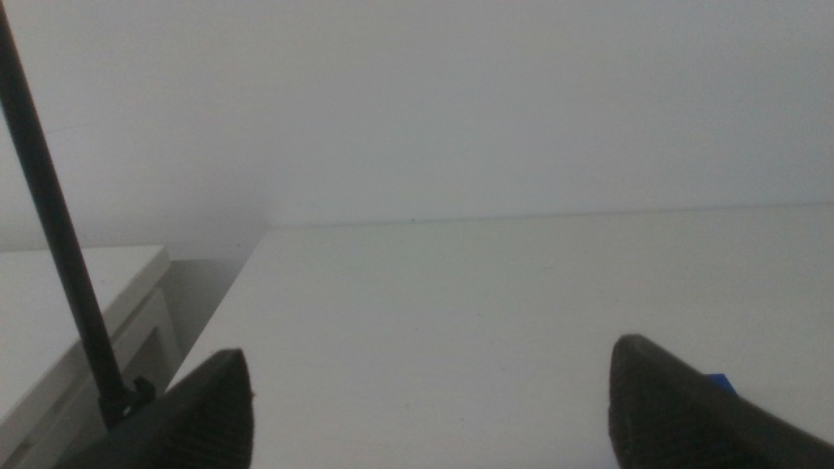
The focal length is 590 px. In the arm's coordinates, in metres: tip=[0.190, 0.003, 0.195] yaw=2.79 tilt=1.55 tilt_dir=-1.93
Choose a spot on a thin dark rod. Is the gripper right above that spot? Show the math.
Thin dark rod: at (59, 248)
Going straight down, the gripper lands: below the picture
Error right in the picture ~ -0.267 m
Error up in the picture ~ 0.297 m
Picture right, in the arm's axes = (cos(yaw), sin(yaw)) = (cos(2.79), sin(2.79)) = (-0.939, 0.344)
Picture up, in the arm's axes = (-sin(yaw), cos(yaw)) = (-0.344, -0.939)
Move = error right * picture right + error up * picture up = -0.267 * (-0.939, 0.344) + 0.297 * (-0.344, -0.939) = (0.149, -0.371) m
Target = tip + move = (0.190, 0.003) + (0.149, -0.371) = (0.339, -0.368) m
Length of the move = sqrt(0.149**2 + (-0.371)**2) = 0.400 m
Lined up (within 0.02 m)? 0.400 >= 0.02, so no
